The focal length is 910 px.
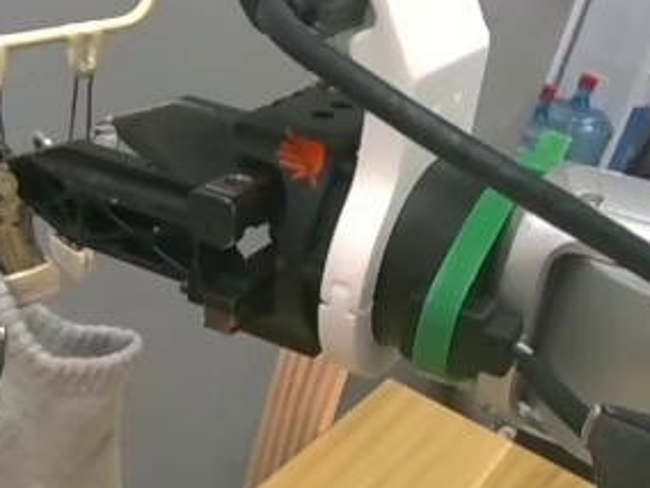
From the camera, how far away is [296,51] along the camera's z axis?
16.1 cm

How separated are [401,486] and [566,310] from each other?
342 millimetres

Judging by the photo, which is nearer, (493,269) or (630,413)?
(630,413)

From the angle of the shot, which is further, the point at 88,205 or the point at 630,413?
the point at 88,205

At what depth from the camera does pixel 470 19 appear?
195 mm

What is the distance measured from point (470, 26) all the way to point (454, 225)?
0.041 meters

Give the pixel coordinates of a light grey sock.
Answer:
[53, 461]

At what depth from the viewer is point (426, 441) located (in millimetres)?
558

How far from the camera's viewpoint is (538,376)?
200 millimetres

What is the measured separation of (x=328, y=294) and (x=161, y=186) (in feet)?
0.159

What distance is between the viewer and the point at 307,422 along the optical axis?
541 mm

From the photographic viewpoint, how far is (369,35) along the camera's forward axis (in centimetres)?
18.0

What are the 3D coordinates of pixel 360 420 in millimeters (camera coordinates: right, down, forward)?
(21, 110, 559)

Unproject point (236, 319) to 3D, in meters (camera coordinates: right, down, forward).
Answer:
(-0.022, 0.018, 0.216)

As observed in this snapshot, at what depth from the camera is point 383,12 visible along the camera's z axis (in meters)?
0.178

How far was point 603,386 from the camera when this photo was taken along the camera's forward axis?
0.197 meters

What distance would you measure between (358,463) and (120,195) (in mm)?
345

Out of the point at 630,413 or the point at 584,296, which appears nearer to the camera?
the point at 630,413
